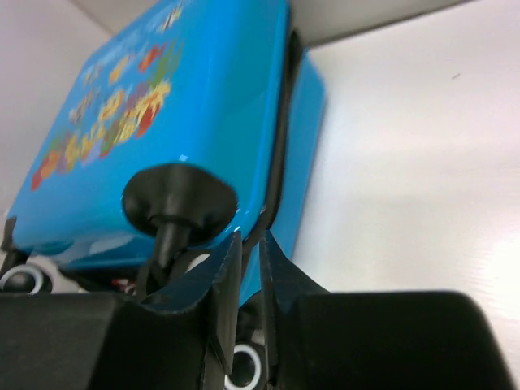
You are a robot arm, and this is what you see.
Input: Could you estimate how far the black caster wheel at pixel (248, 375) is from the fingertips of the gripper?
Output: 0.237 m
